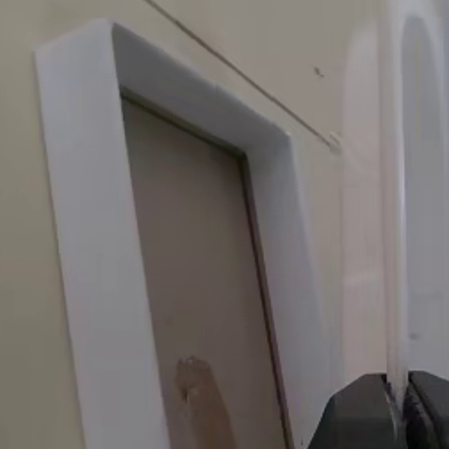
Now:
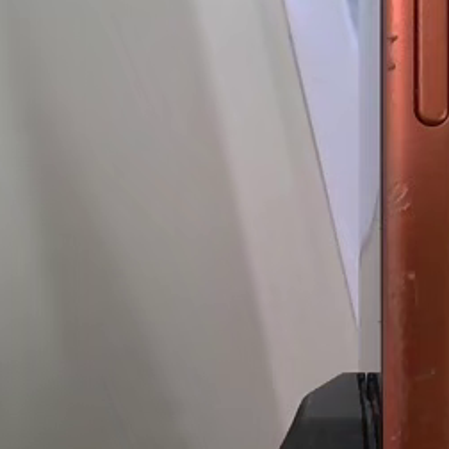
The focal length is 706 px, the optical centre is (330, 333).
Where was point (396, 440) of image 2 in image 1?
moved
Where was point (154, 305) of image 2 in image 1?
out of view
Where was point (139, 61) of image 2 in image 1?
out of view
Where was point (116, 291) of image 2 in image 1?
out of view
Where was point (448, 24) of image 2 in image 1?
moved
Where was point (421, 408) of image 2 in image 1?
moved
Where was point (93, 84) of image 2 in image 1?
out of view
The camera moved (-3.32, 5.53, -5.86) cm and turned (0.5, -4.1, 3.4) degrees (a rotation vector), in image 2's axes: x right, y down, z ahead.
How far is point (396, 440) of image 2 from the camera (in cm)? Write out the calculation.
Match in image 1: it moved, so can't triangulate
Depth by eye ≈ 6.6 cm
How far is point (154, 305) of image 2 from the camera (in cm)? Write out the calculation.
Match in image 1: out of view, so can't triangulate
Depth by eye ≈ 13.6 cm
